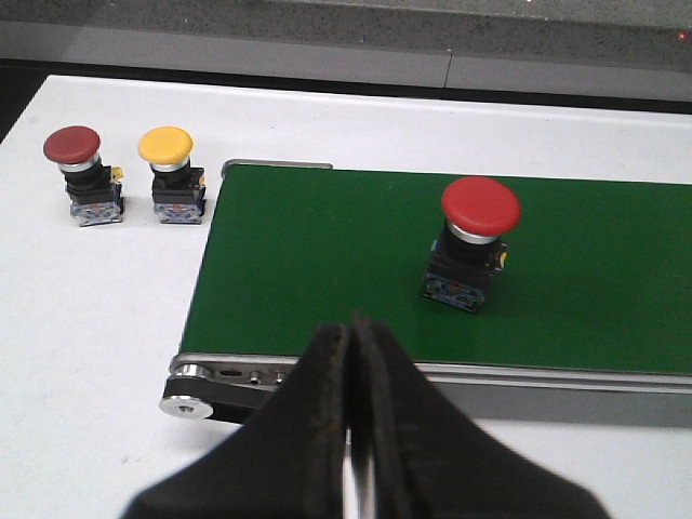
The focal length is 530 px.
Question: Report the depth value at the spot at pixel column 264, row 303. [m]
Answer: 0.311 metres

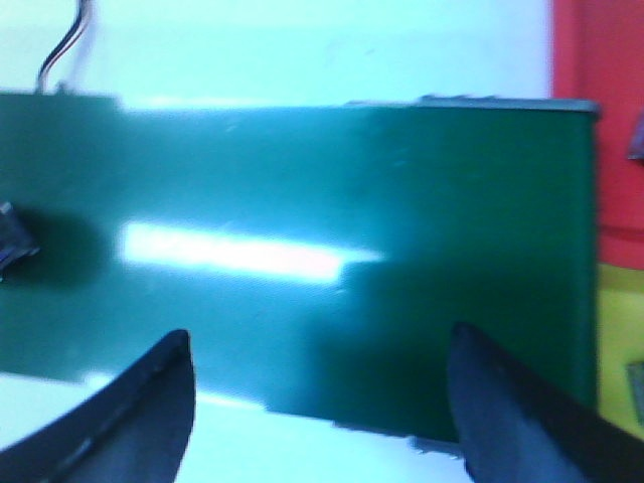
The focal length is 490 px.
Question: Report the depth value at the spot at pixel column 519, row 103. [m]
Answer: 0.221 metres

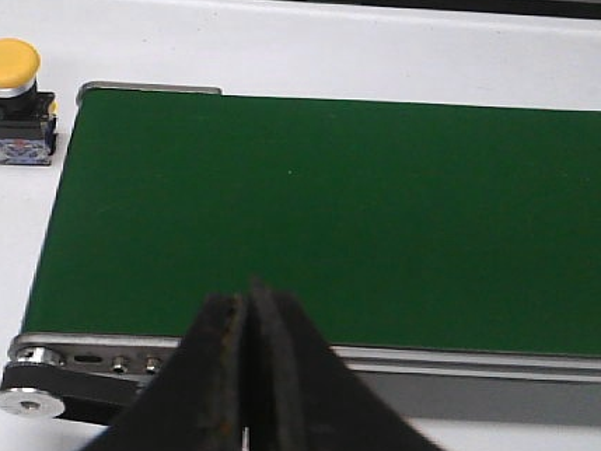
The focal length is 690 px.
Question: Report the depth value at the spot at pixel column 233, row 205. [m]
Answer: 0.336 metres

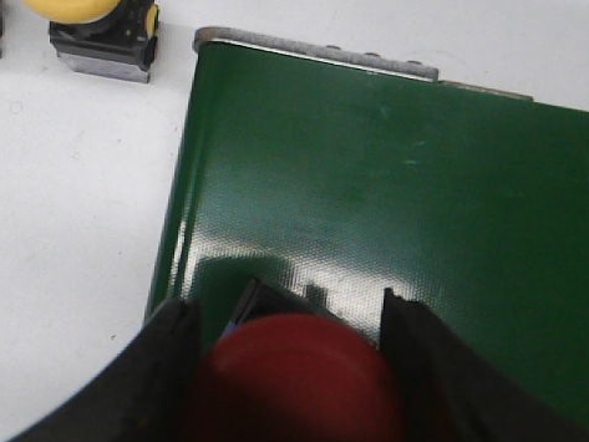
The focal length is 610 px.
Question: Report the depth value at the spot at pixel column 285, row 223. [m]
Answer: 0.195 metres

